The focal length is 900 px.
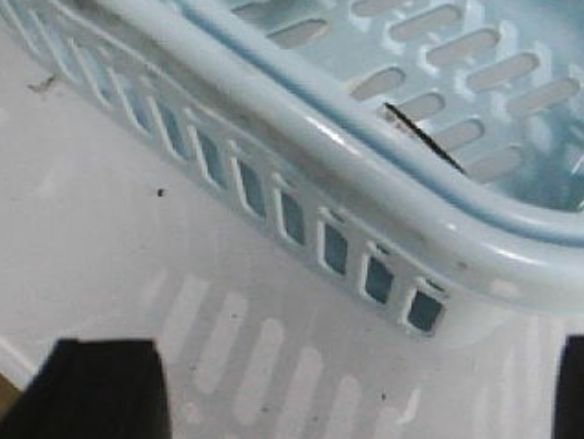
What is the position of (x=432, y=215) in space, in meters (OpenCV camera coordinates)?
(0.029, -0.001, 0.184)

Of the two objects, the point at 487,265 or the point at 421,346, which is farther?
the point at 421,346

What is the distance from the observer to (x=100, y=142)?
40.0cm

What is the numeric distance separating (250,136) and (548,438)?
0.695ft

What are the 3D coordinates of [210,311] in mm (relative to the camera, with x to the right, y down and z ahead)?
(-33, 37, 373)

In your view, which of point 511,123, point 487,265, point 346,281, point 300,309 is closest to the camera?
point 487,265

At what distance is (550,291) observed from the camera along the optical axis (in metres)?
0.185

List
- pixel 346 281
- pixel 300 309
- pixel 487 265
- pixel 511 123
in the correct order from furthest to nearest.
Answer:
1. pixel 511 123
2. pixel 300 309
3. pixel 346 281
4. pixel 487 265

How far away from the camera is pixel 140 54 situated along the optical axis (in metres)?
0.214

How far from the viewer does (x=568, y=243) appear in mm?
184

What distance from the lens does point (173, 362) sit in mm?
365

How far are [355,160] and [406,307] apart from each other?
14.5 cm

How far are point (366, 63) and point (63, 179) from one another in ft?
0.471

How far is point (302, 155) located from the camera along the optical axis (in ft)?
0.641

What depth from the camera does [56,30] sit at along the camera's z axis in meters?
0.337

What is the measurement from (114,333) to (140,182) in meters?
0.066

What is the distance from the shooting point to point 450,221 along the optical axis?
7.21 inches

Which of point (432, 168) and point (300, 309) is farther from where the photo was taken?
point (300, 309)

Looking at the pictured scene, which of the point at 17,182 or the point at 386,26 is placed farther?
the point at 386,26

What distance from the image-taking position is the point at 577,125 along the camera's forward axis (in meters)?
0.401

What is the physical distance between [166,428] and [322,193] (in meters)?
0.096

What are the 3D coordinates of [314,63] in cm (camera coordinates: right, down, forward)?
(1.0, -7.2, 41.1)

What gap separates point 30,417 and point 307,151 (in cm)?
10.6
